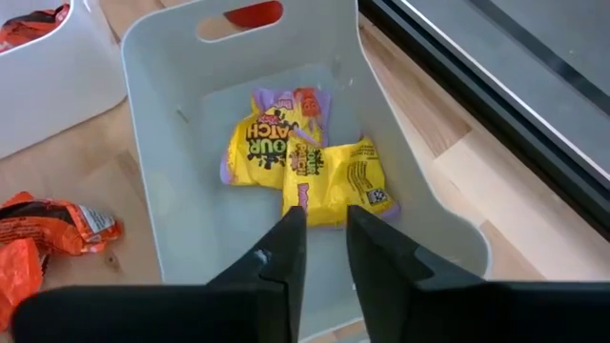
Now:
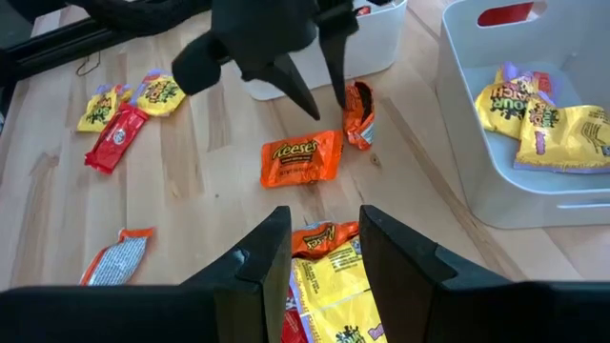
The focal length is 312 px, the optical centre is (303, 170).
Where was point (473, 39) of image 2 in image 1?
[203, 57]
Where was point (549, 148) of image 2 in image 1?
[312, 209]
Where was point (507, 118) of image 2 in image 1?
[267, 168]
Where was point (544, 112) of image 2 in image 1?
[307, 154]
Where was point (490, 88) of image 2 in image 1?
[244, 124]
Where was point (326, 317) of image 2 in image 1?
out of view
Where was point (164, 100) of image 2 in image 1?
out of view
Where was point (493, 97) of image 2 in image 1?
[248, 139]
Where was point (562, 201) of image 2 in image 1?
out of view
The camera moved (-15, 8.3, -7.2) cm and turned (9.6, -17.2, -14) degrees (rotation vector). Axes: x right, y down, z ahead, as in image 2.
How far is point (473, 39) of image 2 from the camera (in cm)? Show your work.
Match in image 1: (203, 57)
Lens distortion: small
Corrected for the turn = (203, 57) rotated by (-9.6, 17.2, 14) degrees = (323, 108)
Shift in x = 323 - 473 = -150 px
Pixels from centre = 323 - 303 = 20 px
Depth = (focal length * move right - pixels from centre * move ahead) / shift = (312 * (-15) - 20 * (-7.2)) / (-150) = (-4680 - (-144)) / (-150) = -4536 / (-150) = 30.2 cm
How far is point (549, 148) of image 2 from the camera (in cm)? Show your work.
Match in image 1: (312, 209)
Lens distortion: small
Corrected for the turn = (312, 209) rotated by (-9.6, 17.2, 14) degrees = (393, 280)
Shift in x = 393 - 549 = -156 px
Pixels from centre = 393 - 303 = 90 px
Depth = (focal length * move right - pixels from centre * move ahead) / shift = (312 * (-15) - 90 * (-7.2)) / (-156) = (-4680 - (-648)) / (-156) = -4032 / (-156) = 25.8 cm
